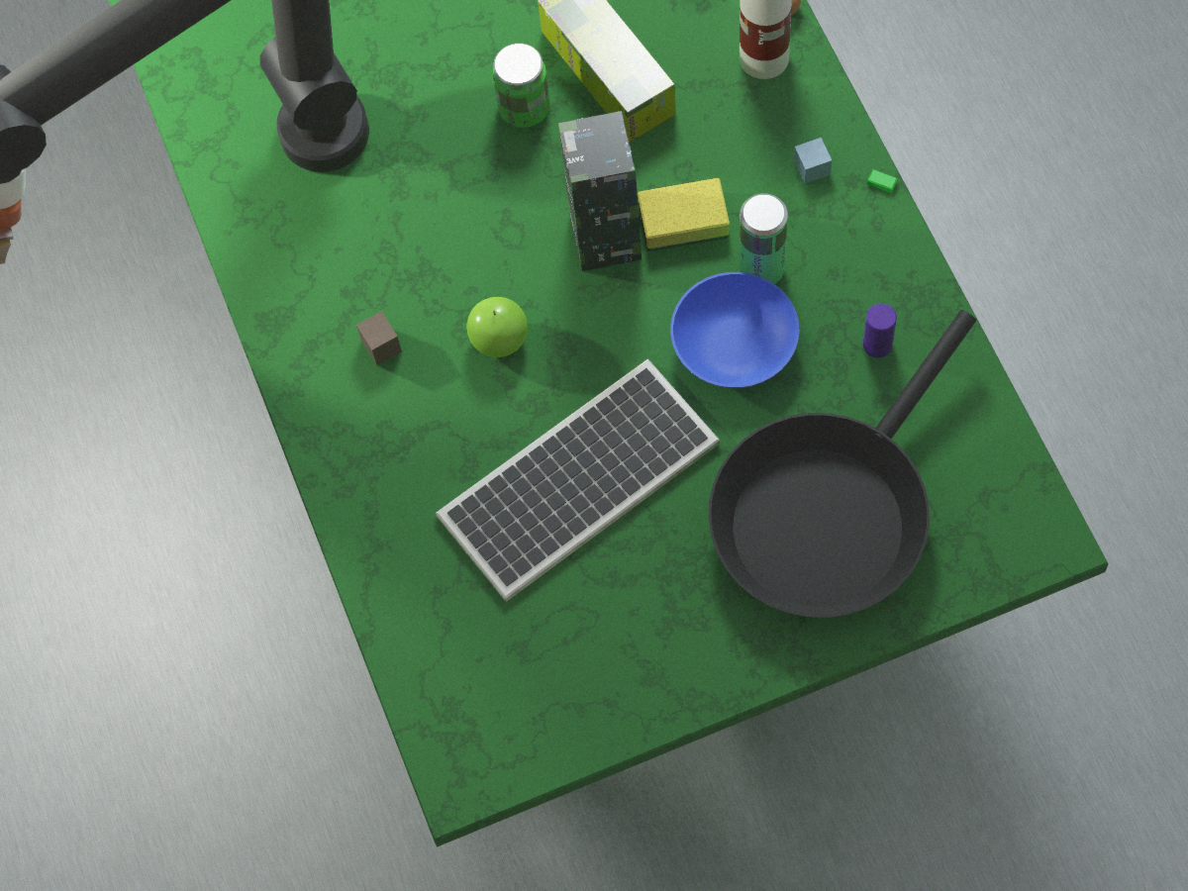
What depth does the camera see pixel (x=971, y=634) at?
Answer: roughly 3.19 m
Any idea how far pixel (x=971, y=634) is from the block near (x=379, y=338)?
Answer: roughly 0.98 m
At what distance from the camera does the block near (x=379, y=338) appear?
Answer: roughly 2.69 m
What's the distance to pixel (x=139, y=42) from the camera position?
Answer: roughly 2.47 m
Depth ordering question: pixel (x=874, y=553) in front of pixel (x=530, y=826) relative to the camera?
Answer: yes
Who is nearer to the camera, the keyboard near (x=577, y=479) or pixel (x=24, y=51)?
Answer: the keyboard near (x=577, y=479)
